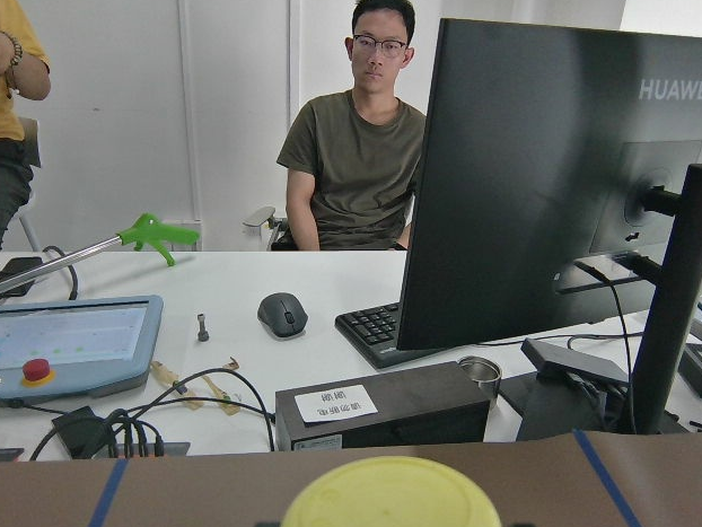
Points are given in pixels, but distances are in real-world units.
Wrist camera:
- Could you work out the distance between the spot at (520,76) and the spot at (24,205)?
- approximately 153.5 cm
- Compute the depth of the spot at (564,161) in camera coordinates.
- approximately 49.4 cm
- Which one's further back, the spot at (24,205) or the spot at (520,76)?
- the spot at (24,205)
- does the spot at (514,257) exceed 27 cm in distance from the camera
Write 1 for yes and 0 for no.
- 1
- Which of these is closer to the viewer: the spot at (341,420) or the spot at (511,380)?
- the spot at (341,420)
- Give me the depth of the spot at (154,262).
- approximately 103.8 cm
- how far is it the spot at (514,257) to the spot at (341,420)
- approximately 24.3 cm
